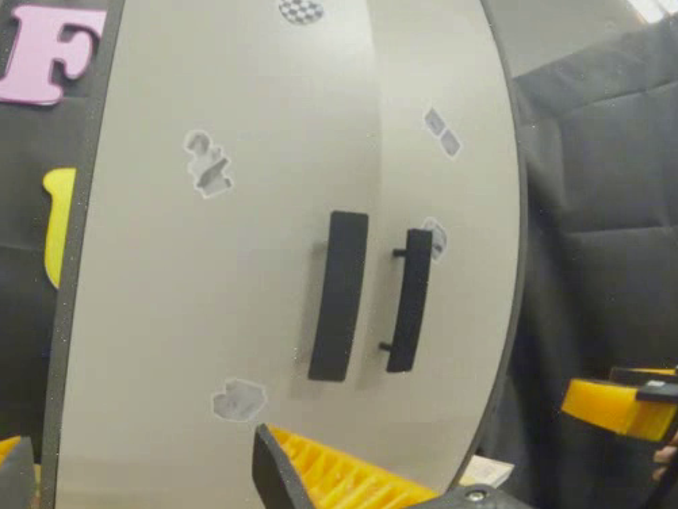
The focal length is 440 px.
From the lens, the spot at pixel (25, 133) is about 71 centimetres away.
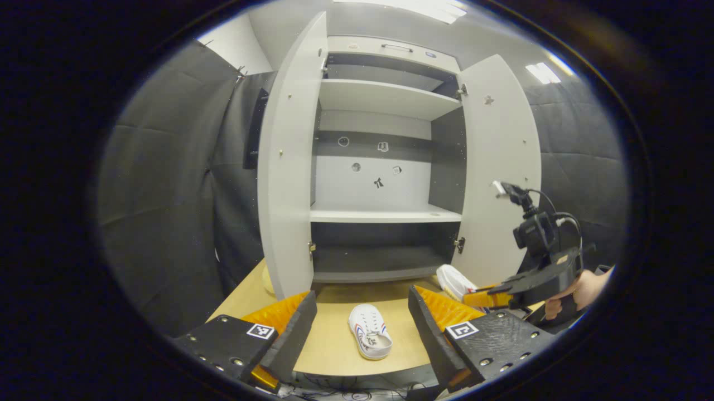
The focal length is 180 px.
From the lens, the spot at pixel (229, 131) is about 63 centimetres away.
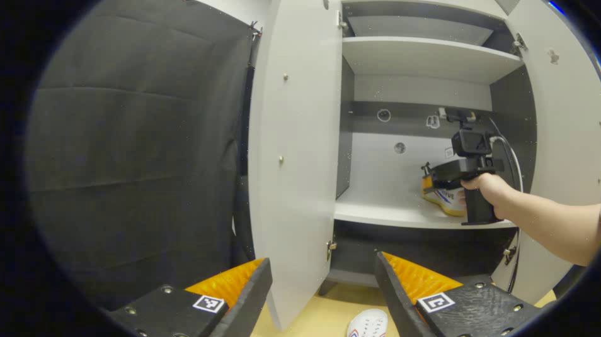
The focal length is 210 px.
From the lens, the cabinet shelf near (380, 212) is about 40 centimetres away.
